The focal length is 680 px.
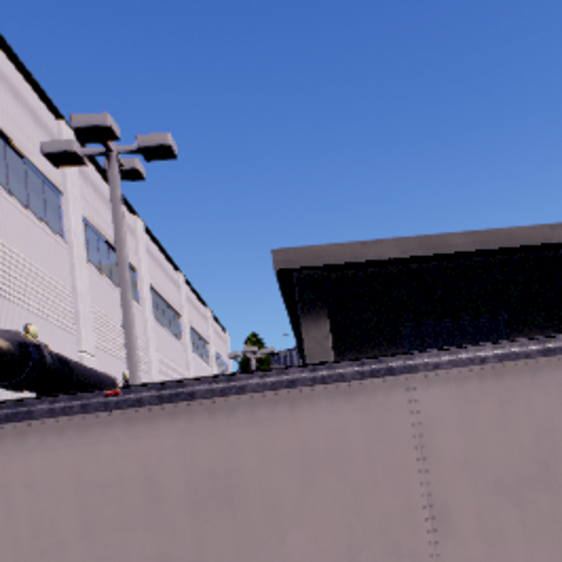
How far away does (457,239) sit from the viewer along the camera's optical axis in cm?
2396

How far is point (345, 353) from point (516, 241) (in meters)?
7.39

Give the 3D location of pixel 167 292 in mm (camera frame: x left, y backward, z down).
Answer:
(5322, -36696, 901)

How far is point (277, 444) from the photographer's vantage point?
21.9ft

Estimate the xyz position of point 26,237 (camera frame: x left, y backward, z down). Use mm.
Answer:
(6363, -20171, -882)

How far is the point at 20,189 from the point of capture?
20.8 metres

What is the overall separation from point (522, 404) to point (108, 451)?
13.4ft

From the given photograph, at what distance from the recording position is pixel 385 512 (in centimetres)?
638

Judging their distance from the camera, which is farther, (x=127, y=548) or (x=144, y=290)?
(x=144, y=290)

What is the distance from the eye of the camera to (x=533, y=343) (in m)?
6.77

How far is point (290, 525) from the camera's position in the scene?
6429 millimetres

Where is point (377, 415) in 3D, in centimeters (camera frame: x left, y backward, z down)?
(-97, -666, 136)

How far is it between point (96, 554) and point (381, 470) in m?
2.77

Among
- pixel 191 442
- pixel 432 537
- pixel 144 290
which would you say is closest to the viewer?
pixel 432 537

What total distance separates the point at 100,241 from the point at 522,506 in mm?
22869

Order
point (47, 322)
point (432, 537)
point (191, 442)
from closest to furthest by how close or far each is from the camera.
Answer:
point (432, 537), point (191, 442), point (47, 322)

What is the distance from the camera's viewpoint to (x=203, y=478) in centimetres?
663

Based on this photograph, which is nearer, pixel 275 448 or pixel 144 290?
pixel 275 448

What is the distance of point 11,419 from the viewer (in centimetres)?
694

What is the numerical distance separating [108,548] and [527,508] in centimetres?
406

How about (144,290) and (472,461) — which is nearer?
(472,461)

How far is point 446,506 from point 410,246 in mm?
18260

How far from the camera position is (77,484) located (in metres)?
6.72
